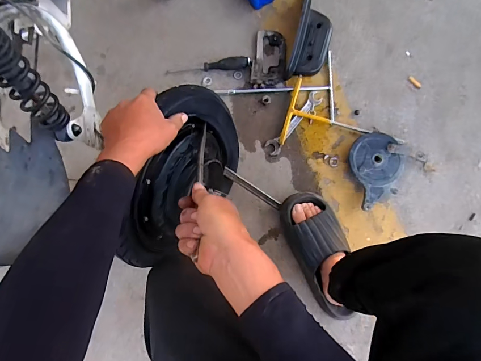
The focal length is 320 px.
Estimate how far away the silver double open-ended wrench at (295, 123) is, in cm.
76.7
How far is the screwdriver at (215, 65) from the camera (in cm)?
78.4
